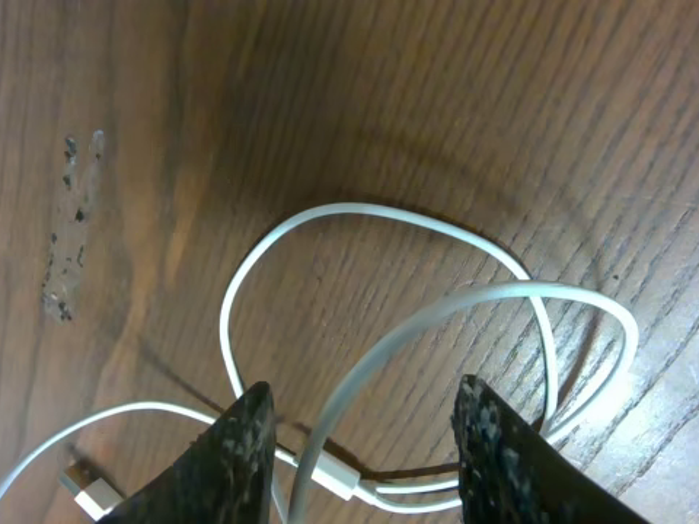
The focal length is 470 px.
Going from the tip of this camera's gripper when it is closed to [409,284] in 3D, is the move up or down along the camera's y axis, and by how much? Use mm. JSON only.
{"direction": "up", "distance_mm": 27}

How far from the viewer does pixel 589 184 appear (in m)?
0.125

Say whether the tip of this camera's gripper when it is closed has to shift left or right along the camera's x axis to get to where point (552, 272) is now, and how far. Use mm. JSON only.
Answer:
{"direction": "right", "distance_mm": 57}

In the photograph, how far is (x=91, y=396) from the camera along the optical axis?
0.653ft

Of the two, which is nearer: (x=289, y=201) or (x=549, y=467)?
(x=549, y=467)

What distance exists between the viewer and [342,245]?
149mm

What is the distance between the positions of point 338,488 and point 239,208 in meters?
0.103

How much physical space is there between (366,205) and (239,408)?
78mm

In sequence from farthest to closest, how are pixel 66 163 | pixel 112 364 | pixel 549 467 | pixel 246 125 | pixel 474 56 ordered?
1. pixel 112 364
2. pixel 66 163
3. pixel 246 125
4. pixel 474 56
5. pixel 549 467

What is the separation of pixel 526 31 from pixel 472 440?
0.330 ft

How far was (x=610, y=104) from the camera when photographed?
0.387 ft

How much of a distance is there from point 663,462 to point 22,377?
0.812 ft

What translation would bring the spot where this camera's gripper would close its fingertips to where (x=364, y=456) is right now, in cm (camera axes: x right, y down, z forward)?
(0.5, 3.5, 7.4)

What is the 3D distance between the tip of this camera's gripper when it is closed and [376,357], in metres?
0.059

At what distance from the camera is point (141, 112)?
155 mm

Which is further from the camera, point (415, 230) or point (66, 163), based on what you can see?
point (66, 163)

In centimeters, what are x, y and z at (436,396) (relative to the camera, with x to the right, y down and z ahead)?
(2.8, 4.4, 15.5)

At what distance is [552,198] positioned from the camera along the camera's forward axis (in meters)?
0.128

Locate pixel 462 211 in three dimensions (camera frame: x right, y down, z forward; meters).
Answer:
(0.032, -0.014, 0.136)

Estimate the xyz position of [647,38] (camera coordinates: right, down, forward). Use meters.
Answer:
(0.072, -0.054, 0.112)

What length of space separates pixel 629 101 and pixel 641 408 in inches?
3.43

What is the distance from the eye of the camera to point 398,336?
15.1cm

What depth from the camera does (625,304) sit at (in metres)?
0.130

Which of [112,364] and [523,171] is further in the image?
[112,364]

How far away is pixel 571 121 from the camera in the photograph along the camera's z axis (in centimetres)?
12.2

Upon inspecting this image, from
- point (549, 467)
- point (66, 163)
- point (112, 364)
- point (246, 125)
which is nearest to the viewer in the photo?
point (549, 467)

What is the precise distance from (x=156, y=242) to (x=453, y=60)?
11.5 cm
